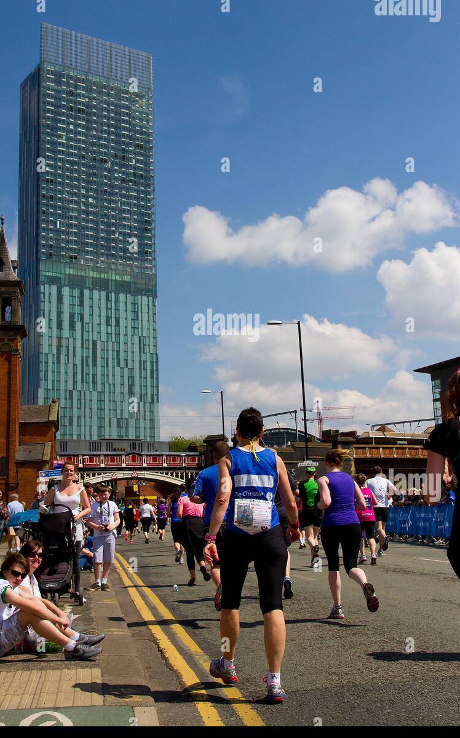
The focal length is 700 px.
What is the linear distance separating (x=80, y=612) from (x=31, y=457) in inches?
2620

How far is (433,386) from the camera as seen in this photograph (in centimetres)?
7154

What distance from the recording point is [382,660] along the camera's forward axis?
587 cm

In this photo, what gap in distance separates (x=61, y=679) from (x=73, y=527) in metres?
4.32

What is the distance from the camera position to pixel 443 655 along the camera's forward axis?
5.96 m

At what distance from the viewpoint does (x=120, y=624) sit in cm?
828

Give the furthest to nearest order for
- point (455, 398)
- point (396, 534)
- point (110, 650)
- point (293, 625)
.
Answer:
point (396, 534), point (293, 625), point (110, 650), point (455, 398)

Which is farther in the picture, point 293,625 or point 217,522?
point 293,625

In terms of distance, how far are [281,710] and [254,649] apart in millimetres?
2164

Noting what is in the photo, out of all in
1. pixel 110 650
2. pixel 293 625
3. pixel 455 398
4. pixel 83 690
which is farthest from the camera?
pixel 293 625

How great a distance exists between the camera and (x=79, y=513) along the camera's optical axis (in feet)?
32.2

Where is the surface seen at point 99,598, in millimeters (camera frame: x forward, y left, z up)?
(10721, 1980, -3480)

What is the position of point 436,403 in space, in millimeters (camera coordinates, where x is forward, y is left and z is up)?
(70008, -20535, -3458)

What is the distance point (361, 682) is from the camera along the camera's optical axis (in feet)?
17.1

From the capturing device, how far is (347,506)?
8.06m

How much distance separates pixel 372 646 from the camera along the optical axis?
6.47 meters

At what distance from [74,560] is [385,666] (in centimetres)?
499

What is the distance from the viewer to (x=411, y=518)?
22713 millimetres

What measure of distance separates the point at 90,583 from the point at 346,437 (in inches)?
2201

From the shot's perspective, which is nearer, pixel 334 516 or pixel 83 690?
pixel 83 690

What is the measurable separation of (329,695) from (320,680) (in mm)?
453

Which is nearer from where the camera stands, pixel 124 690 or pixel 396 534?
pixel 124 690

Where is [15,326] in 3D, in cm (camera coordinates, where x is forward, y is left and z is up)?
(7212, 2209, 432)
